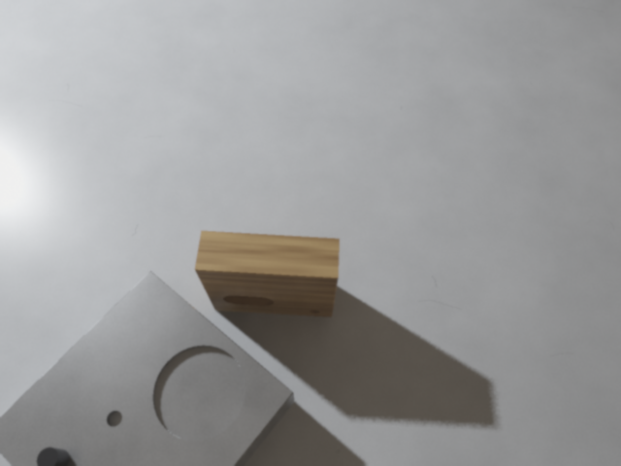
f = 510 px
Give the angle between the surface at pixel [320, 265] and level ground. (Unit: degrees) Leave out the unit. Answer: 0
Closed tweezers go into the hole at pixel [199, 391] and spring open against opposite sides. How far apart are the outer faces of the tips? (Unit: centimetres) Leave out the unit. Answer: 5
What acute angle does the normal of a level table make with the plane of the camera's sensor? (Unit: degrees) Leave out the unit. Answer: 63
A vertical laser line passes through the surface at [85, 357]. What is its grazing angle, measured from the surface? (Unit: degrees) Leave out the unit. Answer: 90
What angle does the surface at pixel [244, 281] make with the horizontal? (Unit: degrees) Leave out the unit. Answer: 90
